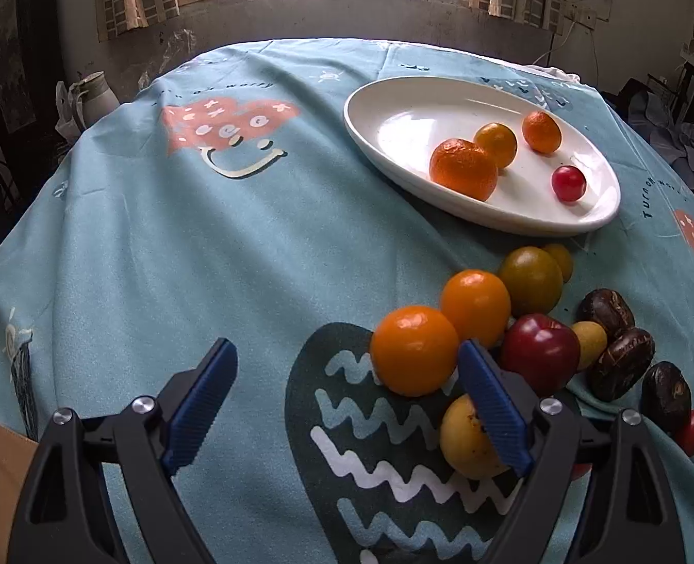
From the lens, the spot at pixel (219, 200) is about 19.8 centimetres away.
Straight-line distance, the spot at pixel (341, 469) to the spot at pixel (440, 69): 54.4 centimetres.
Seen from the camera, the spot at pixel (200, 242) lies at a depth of 17.8 centimetres.
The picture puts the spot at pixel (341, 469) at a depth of 11.3 centimetres.
